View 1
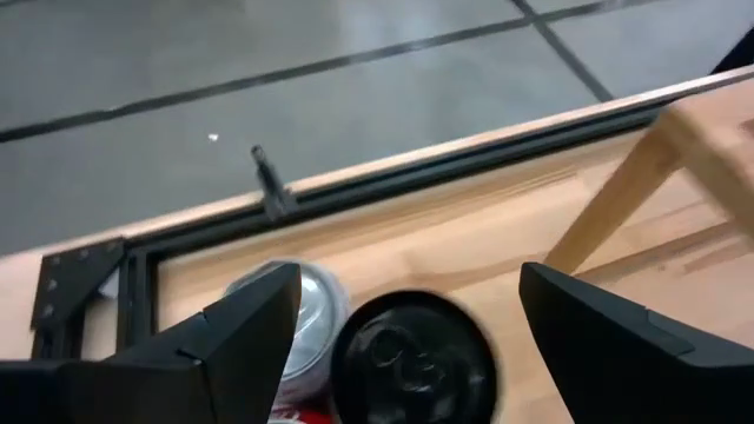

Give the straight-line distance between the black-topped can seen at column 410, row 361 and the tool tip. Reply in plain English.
The distance separating the black-topped can seen at column 410, row 361 from the fingertips is 41 mm.
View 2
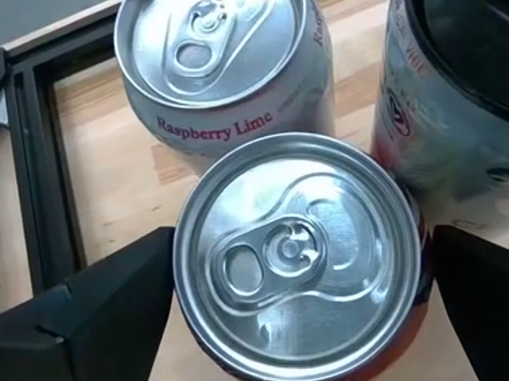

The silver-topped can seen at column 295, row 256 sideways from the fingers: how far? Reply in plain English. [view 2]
The sideways correction needed to align the end effector with the silver-topped can seen at column 295, row 256 is 4 mm left.
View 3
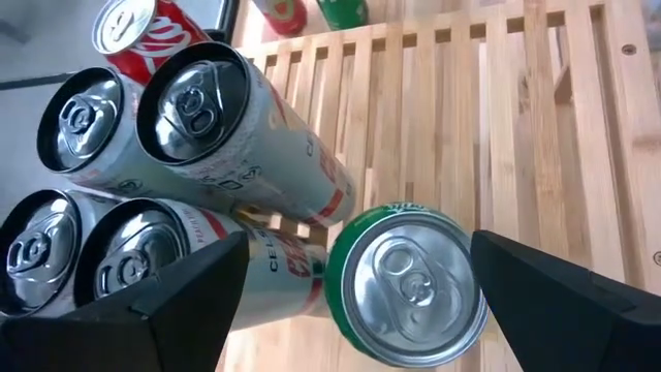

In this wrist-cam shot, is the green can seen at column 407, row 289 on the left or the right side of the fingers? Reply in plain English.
Relative to the gripper, the green can seen at column 407, row 289 is on the right.
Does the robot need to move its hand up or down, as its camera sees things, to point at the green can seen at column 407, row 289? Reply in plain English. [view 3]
Going by the hand-eye camera, the hand must shift toward the green can seen at column 407, row 289 down.
